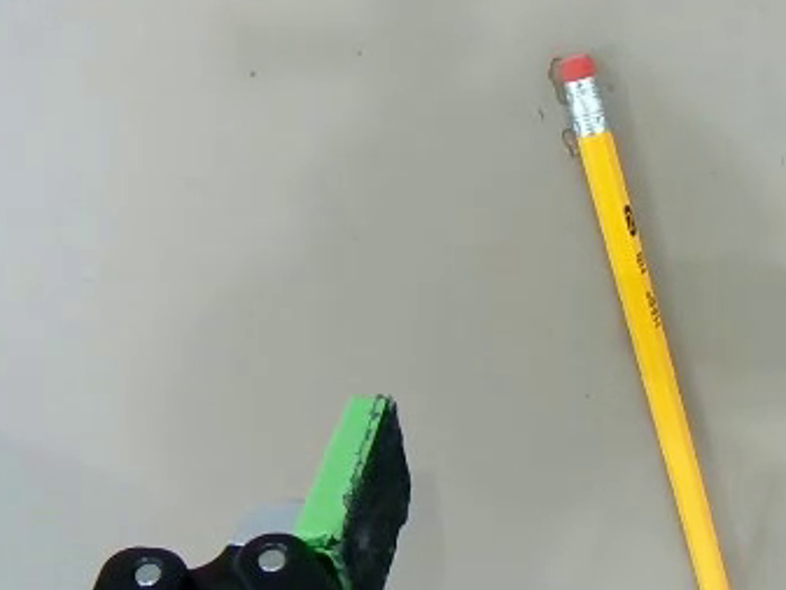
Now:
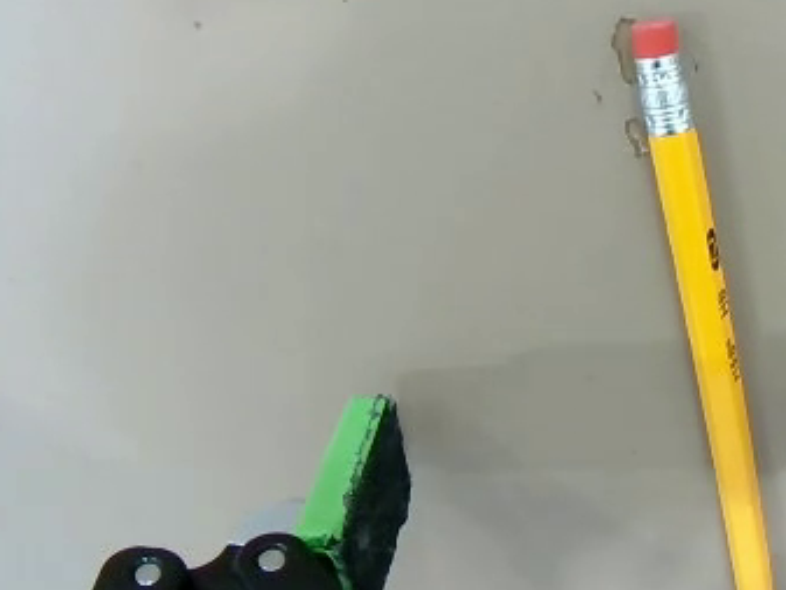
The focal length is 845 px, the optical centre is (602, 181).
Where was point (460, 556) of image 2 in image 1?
[452, 504]
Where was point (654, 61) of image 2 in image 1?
[577, 83]
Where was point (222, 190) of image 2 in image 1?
[265, 199]
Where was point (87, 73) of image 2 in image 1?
[160, 113]
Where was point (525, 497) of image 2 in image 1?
[503, 445]
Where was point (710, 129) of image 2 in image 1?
[623, 134]
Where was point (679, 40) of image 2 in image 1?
[595, 68]
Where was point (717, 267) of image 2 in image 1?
[634, 234]
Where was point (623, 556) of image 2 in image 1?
[586, 497]
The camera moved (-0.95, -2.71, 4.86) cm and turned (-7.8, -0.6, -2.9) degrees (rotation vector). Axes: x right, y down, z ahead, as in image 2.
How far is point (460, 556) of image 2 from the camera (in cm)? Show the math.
Match in image 1: (452, 504)
Lens distortion: too large to triangulate
Estimated depth ≈ 16.6 cm
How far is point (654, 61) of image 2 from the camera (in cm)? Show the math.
Match in image 1: (577, 83)
Lens distortion: small
Without the rotation = (577, 83) rotated by (7.8, 0.6, 2.9) degrees = (593, -37)
Shift in y = -37 − 61 = -98 px
Pixels from centre = -37 − 181 = -218 px
Depth = (focal length × move down − pixels from centre × move ahead) ÷ shift = (845 × (-2.71) − (-218) × 4.86) ÷ (-98) = (-2289.95 − (-1059.48)) ÷ (-98) = -1230.47 ÷ (-98) = 12.6 cm
